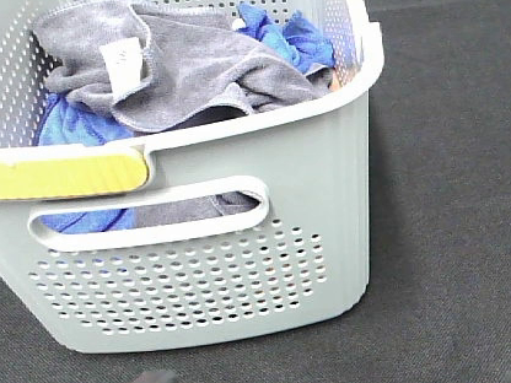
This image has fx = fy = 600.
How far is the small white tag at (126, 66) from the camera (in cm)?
44.1
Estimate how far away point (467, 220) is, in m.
0.484
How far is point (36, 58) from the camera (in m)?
0.499
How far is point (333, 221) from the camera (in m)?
0.347
